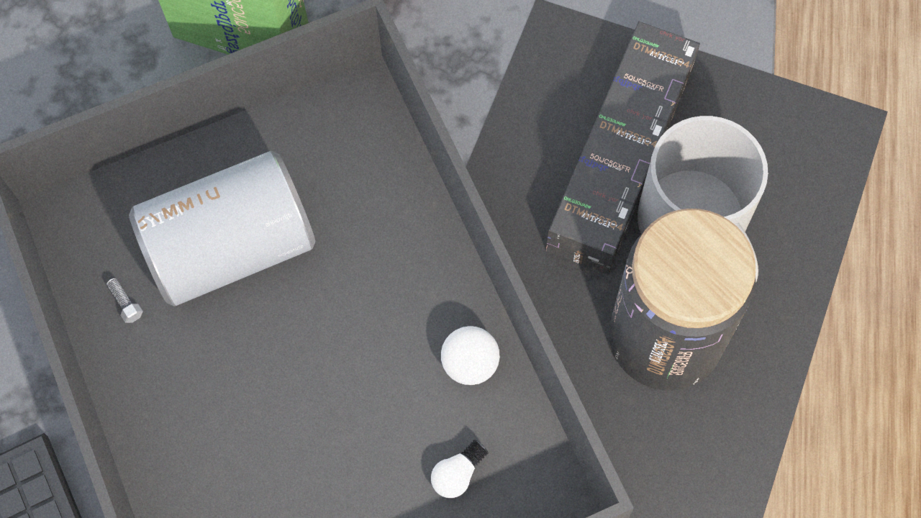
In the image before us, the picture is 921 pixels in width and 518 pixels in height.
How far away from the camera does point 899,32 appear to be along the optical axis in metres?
1.821

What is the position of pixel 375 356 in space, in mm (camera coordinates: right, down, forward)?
(-59, 68, 992)

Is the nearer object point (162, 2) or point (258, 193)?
point (258, 193)

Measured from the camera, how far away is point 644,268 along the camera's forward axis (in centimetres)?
85.9

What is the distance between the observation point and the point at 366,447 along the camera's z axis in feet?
3.180

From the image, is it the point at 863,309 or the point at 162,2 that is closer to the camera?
the point at 162,2

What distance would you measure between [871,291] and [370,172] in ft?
2.833

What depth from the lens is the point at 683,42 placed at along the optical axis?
3.397 ft

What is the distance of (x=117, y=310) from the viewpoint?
1.007 meters

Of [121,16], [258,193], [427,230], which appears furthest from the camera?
[121,16]

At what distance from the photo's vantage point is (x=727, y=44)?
1080 mm

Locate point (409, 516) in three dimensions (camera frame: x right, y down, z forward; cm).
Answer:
(-3.4, 17.2, 95.2)

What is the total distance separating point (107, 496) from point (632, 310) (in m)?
0.345

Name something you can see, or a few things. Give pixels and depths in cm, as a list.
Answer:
- ball (470, 355): 95.1 cm
- can (221, 228): 95.1 cm

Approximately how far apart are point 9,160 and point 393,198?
26.8 centimetres

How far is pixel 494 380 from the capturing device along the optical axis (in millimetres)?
985

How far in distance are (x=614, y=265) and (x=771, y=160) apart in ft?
0.470

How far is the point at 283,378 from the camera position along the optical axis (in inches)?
38.88
